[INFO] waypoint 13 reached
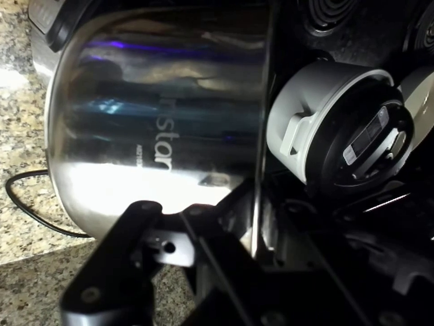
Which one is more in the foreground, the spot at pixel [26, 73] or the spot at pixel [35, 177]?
the spot at pixel [26, 73]
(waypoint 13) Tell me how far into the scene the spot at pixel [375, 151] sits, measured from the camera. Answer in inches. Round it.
24 in
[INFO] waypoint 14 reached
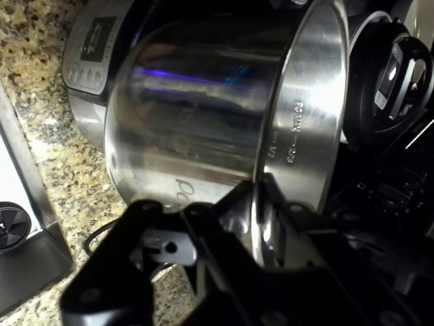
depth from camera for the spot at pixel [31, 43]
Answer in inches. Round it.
15 in
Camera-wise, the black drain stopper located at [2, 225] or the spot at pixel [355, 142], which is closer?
the black drain stopper located at [2, 225]
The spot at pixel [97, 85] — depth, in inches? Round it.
12 in
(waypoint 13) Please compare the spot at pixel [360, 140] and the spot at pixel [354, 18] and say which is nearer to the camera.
the spot at pixel [360, 140]
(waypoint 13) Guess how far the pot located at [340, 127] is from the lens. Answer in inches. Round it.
21 in
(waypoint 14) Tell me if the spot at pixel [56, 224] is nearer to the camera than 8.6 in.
no
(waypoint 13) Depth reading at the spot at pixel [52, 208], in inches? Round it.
21 in
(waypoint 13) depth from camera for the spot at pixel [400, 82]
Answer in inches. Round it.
36 in
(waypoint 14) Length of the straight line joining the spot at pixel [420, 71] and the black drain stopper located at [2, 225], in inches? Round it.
31 in
